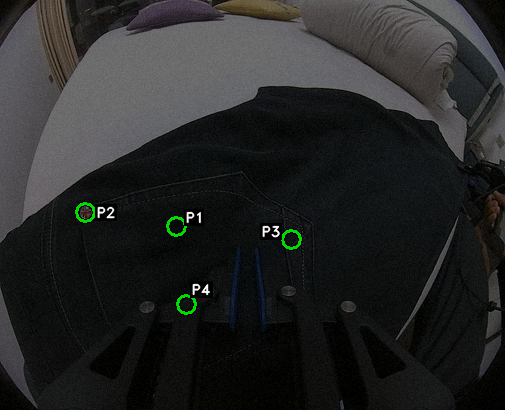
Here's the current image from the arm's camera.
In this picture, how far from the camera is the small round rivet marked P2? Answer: The camera depth at the small round rivet marked P2 is 0.098 m.
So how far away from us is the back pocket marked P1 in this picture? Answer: Relative to the camera, the back pocket marked P1 sits at a depth of 0.113 m.
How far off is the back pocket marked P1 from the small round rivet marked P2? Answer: The actual distance between the small round rivet marked P2 and the back pocket marked P1 is close to 0.068 m.
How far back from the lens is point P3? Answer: Judging by eye, point P3 is 0.127 m from the camera.
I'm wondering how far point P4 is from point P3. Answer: Between point P3 and point P4, the distance is 0.082 m.
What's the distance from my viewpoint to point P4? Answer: Measured from the camera, point P4 is 0.067 m away.
